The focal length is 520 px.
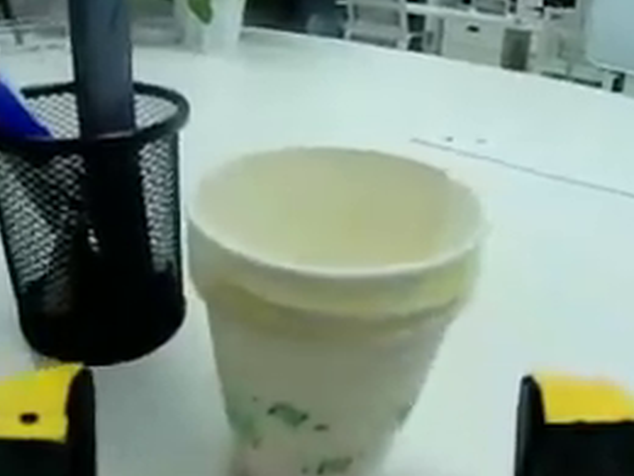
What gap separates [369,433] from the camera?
0.130 m

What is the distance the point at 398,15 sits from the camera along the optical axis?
315.8 centimetres

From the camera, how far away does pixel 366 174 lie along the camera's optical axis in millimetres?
152

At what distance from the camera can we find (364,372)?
11.2 cm

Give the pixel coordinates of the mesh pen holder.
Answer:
(93,216)

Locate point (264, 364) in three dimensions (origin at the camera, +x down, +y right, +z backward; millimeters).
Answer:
(29, -12, -115)

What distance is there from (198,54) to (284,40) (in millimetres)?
291

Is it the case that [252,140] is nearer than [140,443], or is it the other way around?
[140,443]

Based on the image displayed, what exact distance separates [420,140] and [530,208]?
167mm

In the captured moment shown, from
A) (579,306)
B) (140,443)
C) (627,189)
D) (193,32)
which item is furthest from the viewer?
(193,32)

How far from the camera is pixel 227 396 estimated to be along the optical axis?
13.7cm

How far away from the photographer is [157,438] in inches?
6.70

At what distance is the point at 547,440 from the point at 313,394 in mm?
54

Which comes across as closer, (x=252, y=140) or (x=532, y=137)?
(x=252, y=140)

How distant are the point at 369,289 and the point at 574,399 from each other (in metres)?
0.049

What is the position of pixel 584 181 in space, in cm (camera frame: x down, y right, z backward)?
(-4.2, 24.7, -43.0)

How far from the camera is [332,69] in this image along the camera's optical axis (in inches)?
32.85

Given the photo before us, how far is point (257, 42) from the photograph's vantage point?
3.416 feet
